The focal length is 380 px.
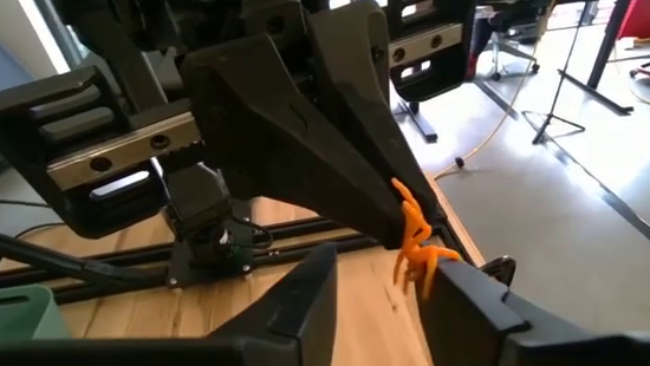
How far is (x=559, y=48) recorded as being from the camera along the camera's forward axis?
10.988ft

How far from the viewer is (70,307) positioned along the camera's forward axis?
57.1cm

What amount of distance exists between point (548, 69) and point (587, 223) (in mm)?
1890

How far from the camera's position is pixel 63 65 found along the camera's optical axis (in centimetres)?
316.0

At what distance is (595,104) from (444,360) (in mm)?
3224

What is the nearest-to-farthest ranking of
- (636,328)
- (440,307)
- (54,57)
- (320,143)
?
(440,307) → (320,143) → (636,328) → (54,57)

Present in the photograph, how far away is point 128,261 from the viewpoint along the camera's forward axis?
0.62m

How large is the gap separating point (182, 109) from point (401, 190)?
90 millimetres

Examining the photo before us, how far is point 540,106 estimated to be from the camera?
2.65 m

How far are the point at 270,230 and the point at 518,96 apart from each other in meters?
2.73

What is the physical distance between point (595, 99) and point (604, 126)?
39.6 centimetres

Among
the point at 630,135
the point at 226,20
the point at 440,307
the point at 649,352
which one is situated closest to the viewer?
the point at 649,352

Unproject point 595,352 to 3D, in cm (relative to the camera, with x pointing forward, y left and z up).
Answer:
(3.8, -2.9, -1.8)

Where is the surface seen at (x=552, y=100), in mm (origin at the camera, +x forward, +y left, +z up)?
(2688, -1642, 593)

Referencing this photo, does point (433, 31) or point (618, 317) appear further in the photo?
point (618, 317)

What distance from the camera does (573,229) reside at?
68.18 inches

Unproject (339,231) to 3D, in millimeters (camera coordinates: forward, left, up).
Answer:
(637, -26, -82)

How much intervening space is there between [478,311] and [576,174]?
2.40 m

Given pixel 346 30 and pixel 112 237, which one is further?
pixel 112 237

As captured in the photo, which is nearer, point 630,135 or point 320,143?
point 320,143

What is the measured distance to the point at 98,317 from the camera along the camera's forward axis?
0.55m

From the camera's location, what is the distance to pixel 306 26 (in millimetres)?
136

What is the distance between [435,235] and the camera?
0.62m
